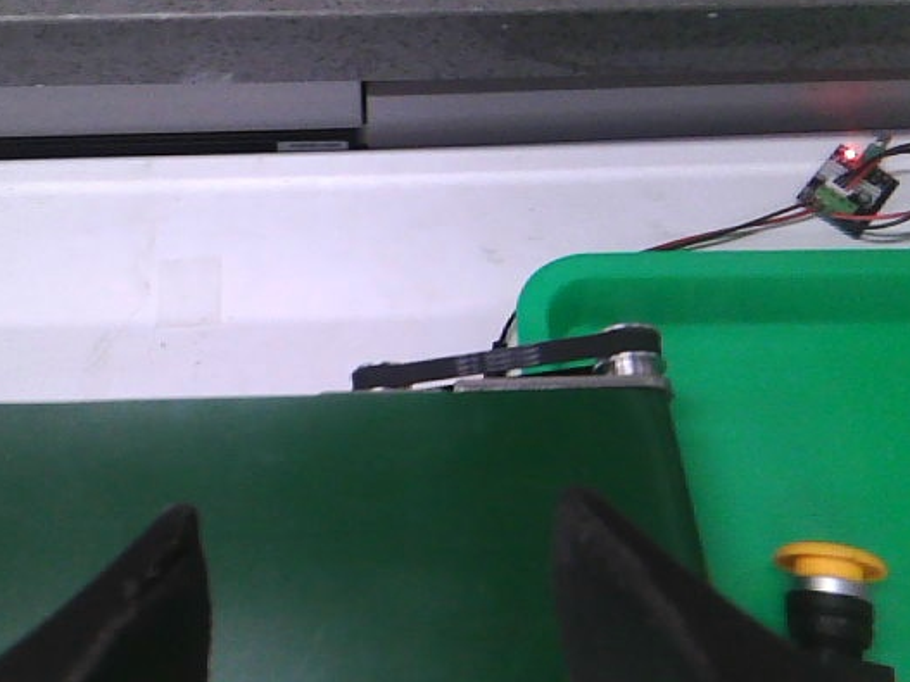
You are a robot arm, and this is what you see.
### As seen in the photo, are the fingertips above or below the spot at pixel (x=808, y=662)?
above

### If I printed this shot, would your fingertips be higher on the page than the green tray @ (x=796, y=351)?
no

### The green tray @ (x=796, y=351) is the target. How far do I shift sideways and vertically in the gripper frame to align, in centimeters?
18.7 centimeters right; 7.3 centimeters down

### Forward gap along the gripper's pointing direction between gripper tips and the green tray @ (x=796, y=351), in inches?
10.3 inches

